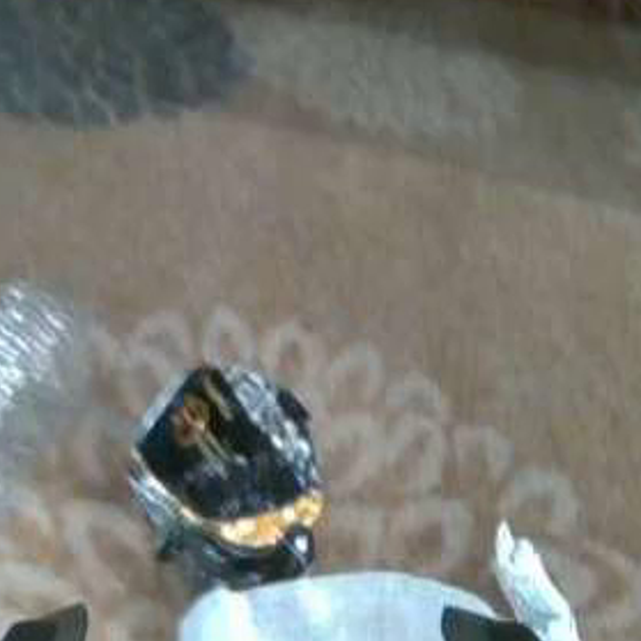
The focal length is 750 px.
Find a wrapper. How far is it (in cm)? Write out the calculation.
Location: (226, 472)
Endpoints: (131, 450), (325, 496)
Apparent span = √((325 - 131)² + (496 - 450)²) = 199 px
True span ≈ 9.4 cm
Distance = focal length × true span / apparent span = 750 × 9.4 / 199 = 35.4 cm
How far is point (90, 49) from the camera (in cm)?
76.6
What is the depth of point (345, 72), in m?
0.80
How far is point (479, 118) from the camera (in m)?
0.76
